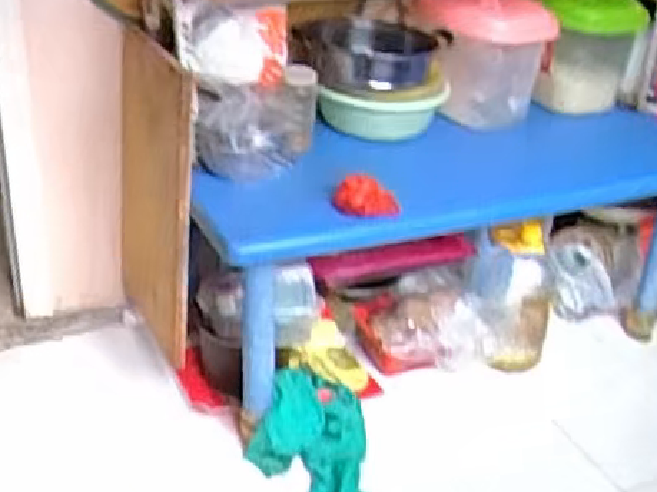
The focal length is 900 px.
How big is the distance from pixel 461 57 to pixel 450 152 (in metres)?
0.212

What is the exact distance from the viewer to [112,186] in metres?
2.031

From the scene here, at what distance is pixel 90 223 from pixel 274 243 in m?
0.699

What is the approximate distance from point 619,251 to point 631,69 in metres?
0.446

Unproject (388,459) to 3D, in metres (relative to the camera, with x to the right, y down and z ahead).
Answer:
(0.116, 0.413, 1.740)

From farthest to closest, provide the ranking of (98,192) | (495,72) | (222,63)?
(98,192) > (495,72) > (222,63)

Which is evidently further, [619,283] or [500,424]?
[619,283]

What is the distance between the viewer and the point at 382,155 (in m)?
1.850

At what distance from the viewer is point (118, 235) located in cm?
206.7

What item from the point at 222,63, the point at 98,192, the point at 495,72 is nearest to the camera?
the point at 222,63

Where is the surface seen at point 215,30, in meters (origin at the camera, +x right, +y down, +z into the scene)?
(-0.202, -0.386, 1.628)

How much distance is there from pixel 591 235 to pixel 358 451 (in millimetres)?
884

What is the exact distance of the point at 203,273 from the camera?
1.841m

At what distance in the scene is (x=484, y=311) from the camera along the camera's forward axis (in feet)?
6.232

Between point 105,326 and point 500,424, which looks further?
point 105,326

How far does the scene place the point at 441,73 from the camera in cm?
184.3

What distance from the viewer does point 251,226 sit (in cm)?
153.9

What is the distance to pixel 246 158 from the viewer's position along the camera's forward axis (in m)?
1.642

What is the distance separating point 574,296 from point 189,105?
1085mm

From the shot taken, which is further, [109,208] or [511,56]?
[109,208]

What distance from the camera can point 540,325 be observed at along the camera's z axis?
6.323 ft

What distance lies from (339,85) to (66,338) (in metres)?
0.854

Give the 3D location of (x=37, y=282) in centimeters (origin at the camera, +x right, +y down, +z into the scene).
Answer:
(-65.4, 8.2, 206.3)
